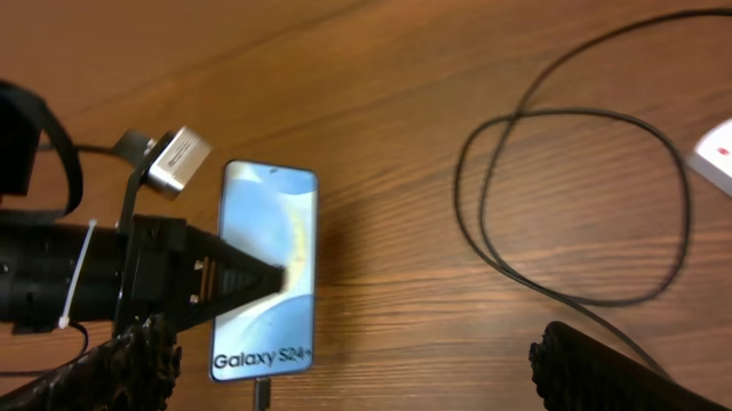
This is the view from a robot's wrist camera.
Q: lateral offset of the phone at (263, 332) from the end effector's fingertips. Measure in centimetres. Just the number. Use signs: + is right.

-7.1

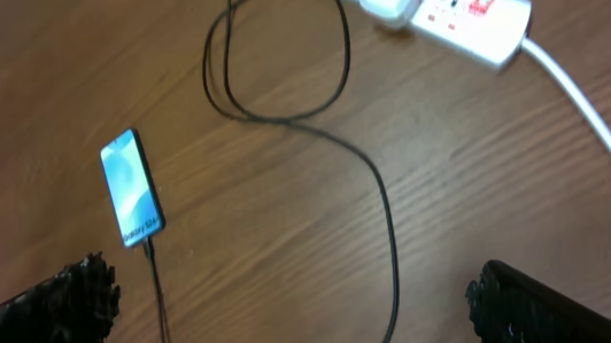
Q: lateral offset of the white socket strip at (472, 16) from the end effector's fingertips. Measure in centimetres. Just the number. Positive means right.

+16.2

